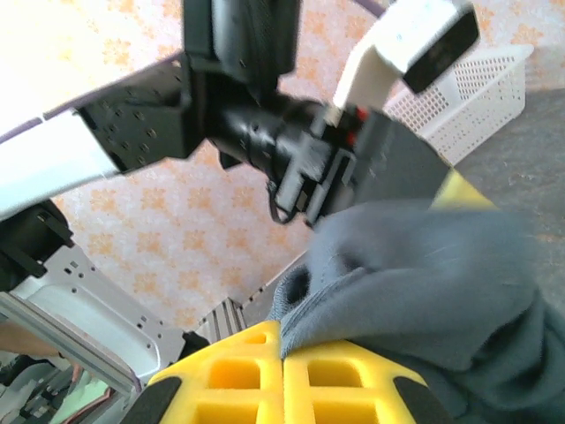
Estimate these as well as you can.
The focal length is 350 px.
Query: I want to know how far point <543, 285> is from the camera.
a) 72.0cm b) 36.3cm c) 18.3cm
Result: b
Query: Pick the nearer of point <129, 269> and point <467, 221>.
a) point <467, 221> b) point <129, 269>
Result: a
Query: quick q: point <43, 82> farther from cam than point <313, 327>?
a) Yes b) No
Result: a
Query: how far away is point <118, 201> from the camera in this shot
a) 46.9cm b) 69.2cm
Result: b
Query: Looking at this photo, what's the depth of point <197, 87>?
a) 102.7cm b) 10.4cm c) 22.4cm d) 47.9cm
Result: c
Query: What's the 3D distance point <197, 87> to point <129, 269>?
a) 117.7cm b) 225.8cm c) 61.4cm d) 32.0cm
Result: c
